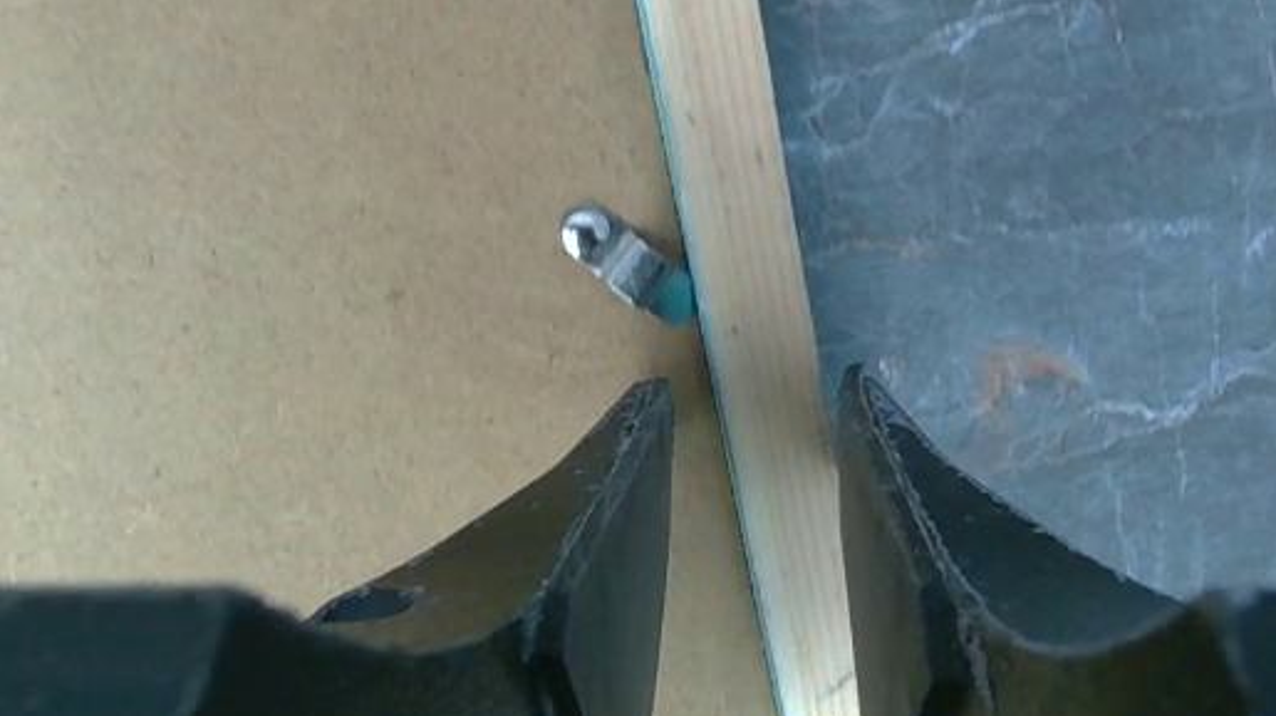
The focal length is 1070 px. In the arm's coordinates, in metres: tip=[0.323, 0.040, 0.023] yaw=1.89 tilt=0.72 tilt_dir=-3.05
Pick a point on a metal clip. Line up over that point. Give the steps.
Metal clip: at (598, 239)
Going straight down, the gripper lands at: (741, 378)
Error right in the image ~ -0.020 m
Error up in the image ~ 0.021 m
Image right, in the arm's axes = (cos(yaw), sin(yaw)) = (cos(1.89), sin(1.89)) = (-0.314, 0.949)
Image up, in the arm's axes = (-sin(yaw), cos(yaw)) = (-0.949, -0.314)
Move = error right * image right + error up * image up = -0.020 * (-0.314, 0.949) + 0.021 * (-0.949, -0.314) = (-0.014, -0.026) m
New position = tip + move = (0.323, 0.040) + (-0.014, -0.026) = (0.309, 0.014) m
Distance to move = sqrt((-0.014)**2 + (-0.026)**2) = 0.030 m
Lined up already (within 0.02 m)? 0.030 >= 0.02, so no
